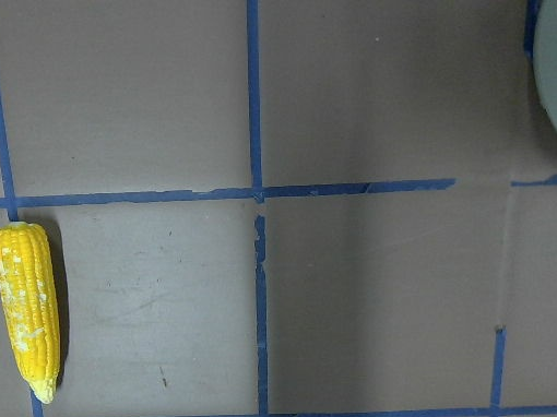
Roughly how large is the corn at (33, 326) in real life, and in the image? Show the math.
Actual size ≈ 18.5 cm
Edges: (16, 221), (46, 403)
Apparent size = √((46 - 16)² + (403 - 221)²) = 184 px
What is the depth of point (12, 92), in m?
0.46
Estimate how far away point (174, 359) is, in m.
0.52
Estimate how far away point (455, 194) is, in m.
0.47
